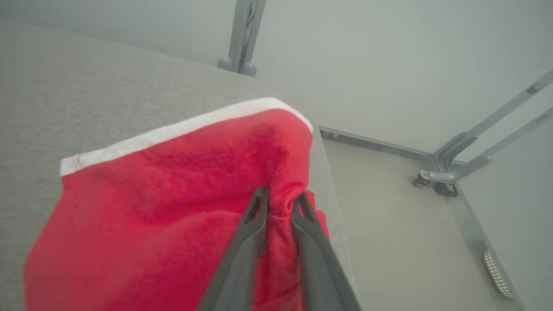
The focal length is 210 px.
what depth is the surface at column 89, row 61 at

~285 millimeters

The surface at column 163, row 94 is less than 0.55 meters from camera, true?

Yes

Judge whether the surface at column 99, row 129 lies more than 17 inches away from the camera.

No

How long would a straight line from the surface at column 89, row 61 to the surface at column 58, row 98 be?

~79 millimeters

